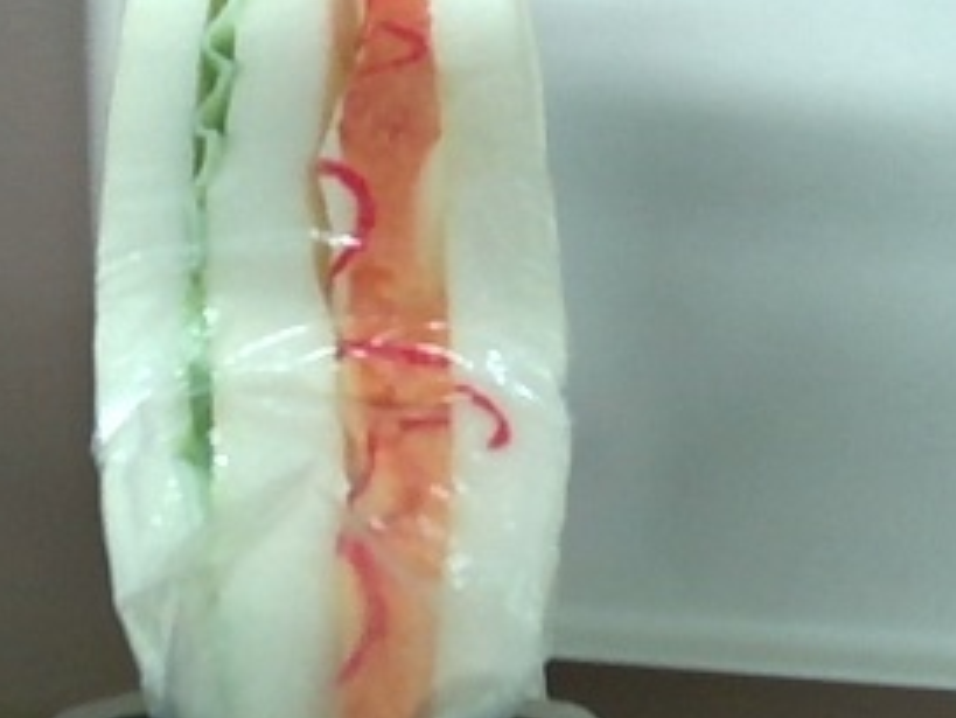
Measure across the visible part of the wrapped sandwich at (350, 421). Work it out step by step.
True size ≈ 4.5 cm
Edge pixels: (95, 431), (567, 414)
Size in pixels = √((567 − 95)² + (431 − 414)²) = 472 px
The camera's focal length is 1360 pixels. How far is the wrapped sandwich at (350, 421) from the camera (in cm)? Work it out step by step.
Distance = focal length × true size / size in pixels = 1360 × 4.5 / 472 = 13.0 cm
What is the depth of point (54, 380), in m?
0.390
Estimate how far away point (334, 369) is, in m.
0.125
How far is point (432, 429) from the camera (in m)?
0.124
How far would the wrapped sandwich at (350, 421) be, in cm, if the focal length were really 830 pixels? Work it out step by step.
Distance = focal length × true size / size in pixels = 830 × 4.5 / 472 = 7.9 cm
